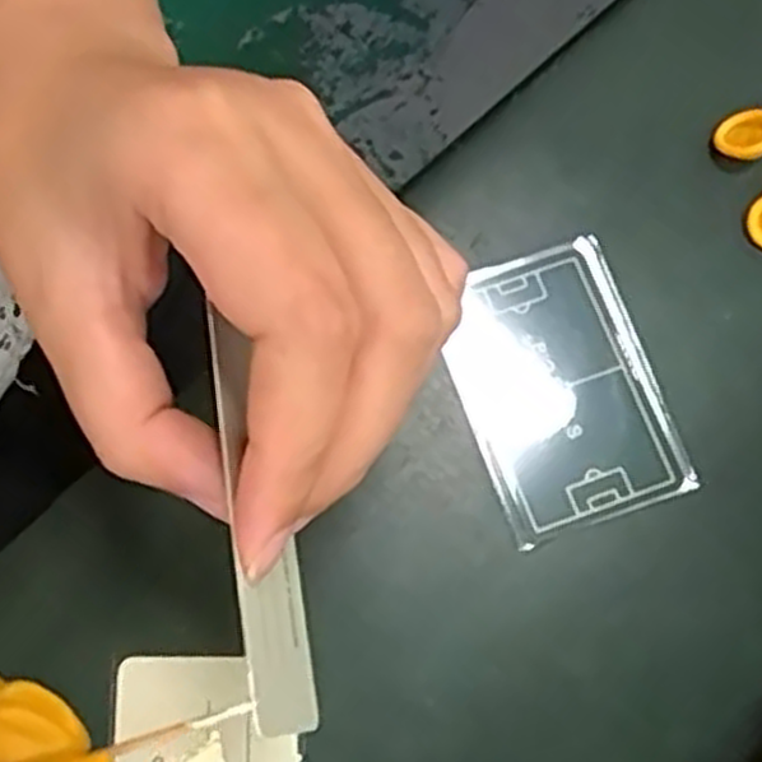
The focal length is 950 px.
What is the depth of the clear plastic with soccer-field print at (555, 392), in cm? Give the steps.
Edges: (507, 261), (609, 518)
Physical size ≈ 8.9 cm
Size in the image = √((609 - 507)² + (518 - 261)²) = 277 px
Distance = focal length · physical size / size in the image = 950 · 8.9 / 277 = 30.5 cm
